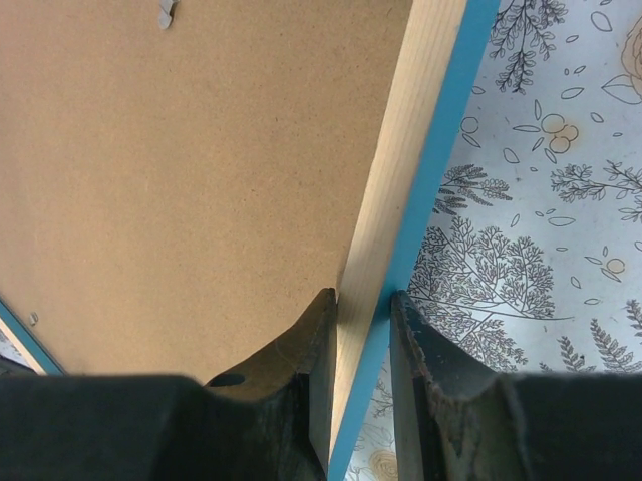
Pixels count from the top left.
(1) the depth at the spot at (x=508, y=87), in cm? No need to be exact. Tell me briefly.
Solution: The camera sees the spot at (x=508, y=87) at a depth of 19 cm.
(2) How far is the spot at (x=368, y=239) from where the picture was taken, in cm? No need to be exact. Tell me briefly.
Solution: Seen from the camera, the spot at (x=368, y=239) lies at a depth of 12 cm.
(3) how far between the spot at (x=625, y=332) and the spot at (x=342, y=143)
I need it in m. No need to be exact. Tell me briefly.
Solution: Measured point to point, the spot at (x=625, y=332) and the spot at (x=342, y=143) are 0.17 m apart.
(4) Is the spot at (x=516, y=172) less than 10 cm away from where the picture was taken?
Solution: nope
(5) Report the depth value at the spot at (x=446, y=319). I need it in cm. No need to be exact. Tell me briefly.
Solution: The camera sees the spot at (x=446, y=319) at a depth of 24 cm.
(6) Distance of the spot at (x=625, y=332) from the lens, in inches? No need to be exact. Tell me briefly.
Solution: The distance from the camera to the spot at (x=625, y=332) is 8 in.
